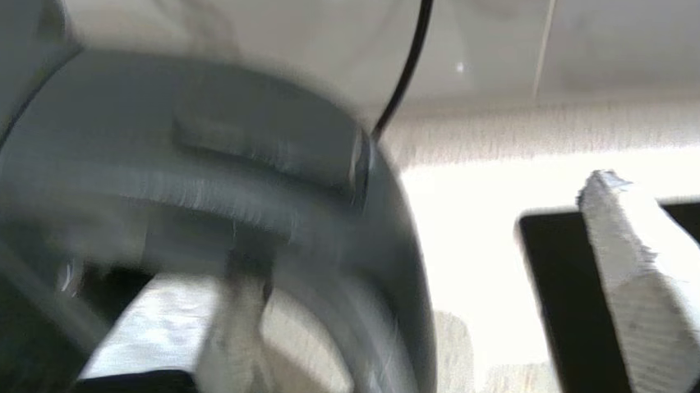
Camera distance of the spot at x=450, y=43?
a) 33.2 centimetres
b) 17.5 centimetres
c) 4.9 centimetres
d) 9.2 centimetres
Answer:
a
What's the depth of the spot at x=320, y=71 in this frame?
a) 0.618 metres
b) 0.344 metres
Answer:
b
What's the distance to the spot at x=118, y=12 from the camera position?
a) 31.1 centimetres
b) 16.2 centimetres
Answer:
a
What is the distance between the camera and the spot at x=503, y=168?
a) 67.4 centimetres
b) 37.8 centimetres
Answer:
b
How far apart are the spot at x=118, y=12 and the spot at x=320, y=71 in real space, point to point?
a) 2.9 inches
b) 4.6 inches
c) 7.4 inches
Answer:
b
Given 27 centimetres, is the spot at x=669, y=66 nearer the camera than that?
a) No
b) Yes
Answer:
a
